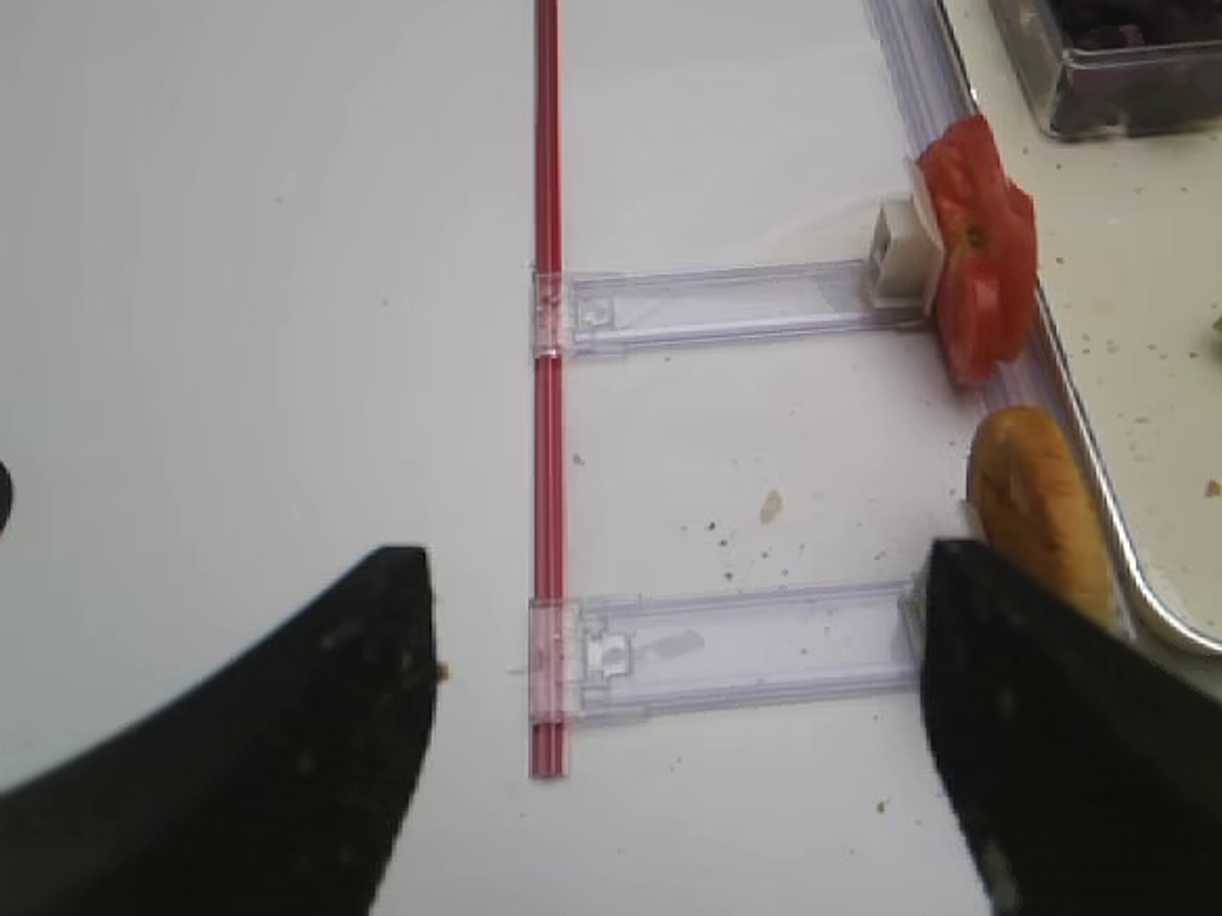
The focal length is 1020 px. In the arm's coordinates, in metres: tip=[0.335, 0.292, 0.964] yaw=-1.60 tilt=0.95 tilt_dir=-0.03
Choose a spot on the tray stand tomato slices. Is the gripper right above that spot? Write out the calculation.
Tray stand tomato slices: at (984, 246)
Where the gripper would land: (673, 873)
Gap right in the image ≈ 0.106 m
Gap up in the image ≈ 0.184 m
Image right, in the arm's axes = (cos(yaw), sin(yaw)) = (cos(-1.60), sin(-1.60)) = (-0.029, -1.000)
Image up, in the arm's axes = (-sin(yaw), cos(yaw)) = (1.000, -0.029)
Move = gap right * image right + gap up * image up = 0.106 * (-0.029, -1.000) + 0.184 * (1.000, -0.029) = (0.181, -0.111) m
Goal = tip + move = (0.335, 0.292) + (0.181, -0.111) = (0.516, 0.181) m
Distance to move = sqrt(0.181^2 + (-0.111)^2) = 0.212 m
Lined up (within 0.02 m)? 0.212 >= 0.02, so no
